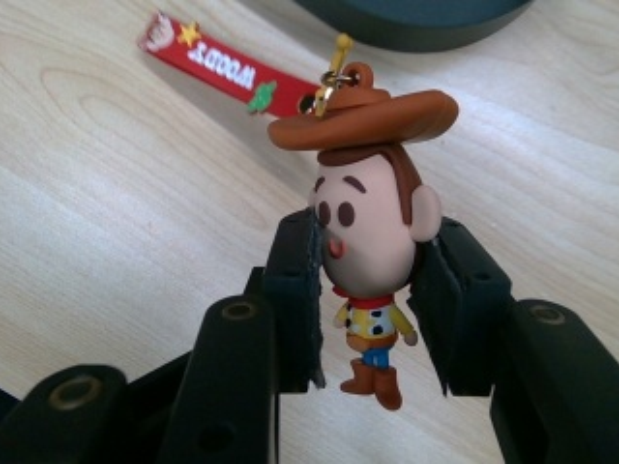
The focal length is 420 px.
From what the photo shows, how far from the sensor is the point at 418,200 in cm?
9.1

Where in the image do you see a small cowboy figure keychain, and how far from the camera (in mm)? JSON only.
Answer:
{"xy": [370, 223], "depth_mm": 91}

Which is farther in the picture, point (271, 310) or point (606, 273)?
point (606, 273)

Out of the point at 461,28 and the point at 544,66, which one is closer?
the point at 461,28

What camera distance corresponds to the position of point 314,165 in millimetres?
199

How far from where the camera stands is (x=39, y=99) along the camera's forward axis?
200 millimetres

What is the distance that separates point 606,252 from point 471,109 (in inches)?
3.83

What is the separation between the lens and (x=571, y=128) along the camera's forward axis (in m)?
0.194

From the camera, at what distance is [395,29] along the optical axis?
0.565ft

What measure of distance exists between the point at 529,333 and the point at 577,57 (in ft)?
0.614

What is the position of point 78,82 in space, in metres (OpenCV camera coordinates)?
(-0.106, -0.069, 0.199)

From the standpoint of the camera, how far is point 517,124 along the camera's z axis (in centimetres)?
19.4

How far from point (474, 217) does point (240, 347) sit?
0.163m

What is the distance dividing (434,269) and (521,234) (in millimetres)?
136

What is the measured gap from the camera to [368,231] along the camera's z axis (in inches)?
3.59

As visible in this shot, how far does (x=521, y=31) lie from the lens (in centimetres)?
19.2

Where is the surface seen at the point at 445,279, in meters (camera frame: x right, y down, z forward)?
(0.026, 0.009, 0.079)

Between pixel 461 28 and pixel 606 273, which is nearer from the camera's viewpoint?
pixel 461 28
